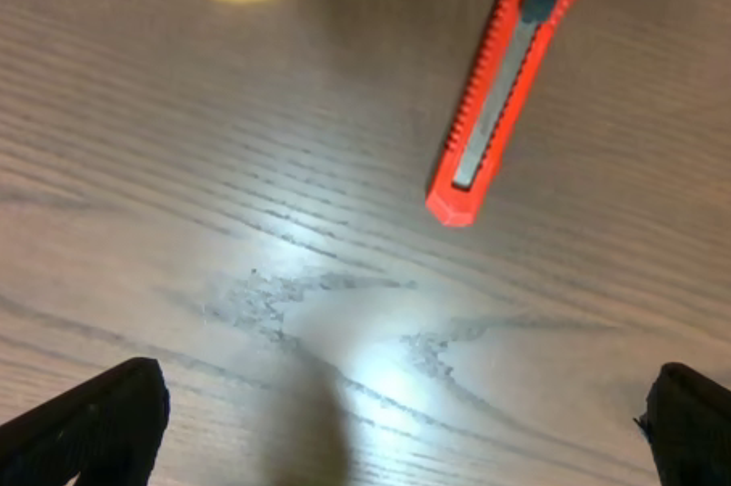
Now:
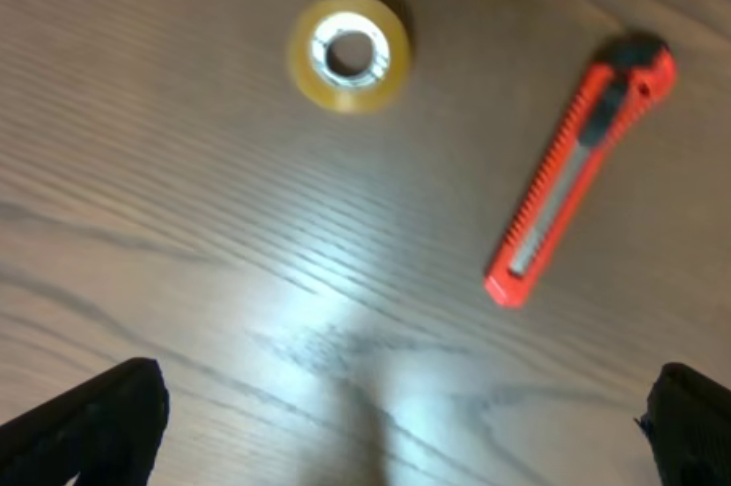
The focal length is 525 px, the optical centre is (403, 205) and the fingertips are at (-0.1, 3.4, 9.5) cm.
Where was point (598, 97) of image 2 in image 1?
out of view
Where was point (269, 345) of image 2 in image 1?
[184, 301]
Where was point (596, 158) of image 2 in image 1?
[543, 35]
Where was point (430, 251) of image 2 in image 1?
[360, 170]
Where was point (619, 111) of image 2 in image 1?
out of view
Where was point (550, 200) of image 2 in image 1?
[494, 93]
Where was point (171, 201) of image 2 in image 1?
[36, 137]
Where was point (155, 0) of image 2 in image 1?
out of view
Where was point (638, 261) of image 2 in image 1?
[602, 160]
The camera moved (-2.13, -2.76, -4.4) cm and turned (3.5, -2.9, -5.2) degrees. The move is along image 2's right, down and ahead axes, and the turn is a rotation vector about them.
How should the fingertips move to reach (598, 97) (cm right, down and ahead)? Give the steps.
Match in image 1: out of view, so can't triangulate
Depth ~ 25.1 cm
Right of the camera = (x - centre x) * depth / focal length = (598 - 403) * 25.1 / 525 = 9.3 cm
Down from the camera = (y - centre y) * depth / focal length = (97 - 205) * 25.1 / 525 = -5.2 cm
Offset = (right, down, depth) - fingertips = (9.3, -5.2, 25.1) - (-0.1, 3.4, 9.5) = (9.4, -8.6, 15.6) cm
Between the fingers? no
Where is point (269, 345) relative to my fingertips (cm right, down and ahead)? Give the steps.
Match in image 1: (184, 301)
Lens distortion: small
Corrected for the turn = (184, 301) rotated by (-3.5, 2.9, 5.2) degrees = (203, 313)
Parallax in x = 203 - 269 = -66 px
Pixels from centre = 203 - 403 = -200 px
Depth = (focal length * move right - pixels from centre * move ahead) / parallax = (525 * (-2.13) - (-200) * (-4.4)) / (-66) = (-1118.25 - 880) / (-66) = -1998.25 / (-66) = 30.3 cm
Right of the camera = (x - centre x) * depth / focal length = (269 - 403) * 30.3 / 525 = -7.7 cm
Down from the camera = (y - centre y) * depth / focal length = (345 - 205) * 30.3 / 525 = 8.1 cm
Offset = (right, down, depth) - fingertips = (-7.7, 8.1, 30.3) - (-0.1, 3.4, 9.5) = (-7.6, 4.7, 20.8) cm
Between the fingers? no
